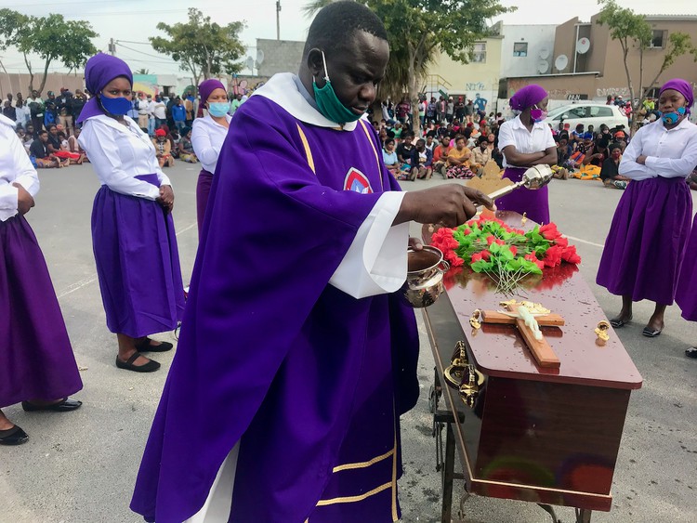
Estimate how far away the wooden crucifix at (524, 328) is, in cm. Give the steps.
Edges: (483, 310), (558, 368)
Actual span ≈ 38.1 cm
Span in pixels = √((558 - 483)² + (368 - 310)²) = 95 px
Focal length ≈ 550 px
Depth = focal length · actual span / span in pixels = 550 · 38.1 / 95 = 220.6 cm
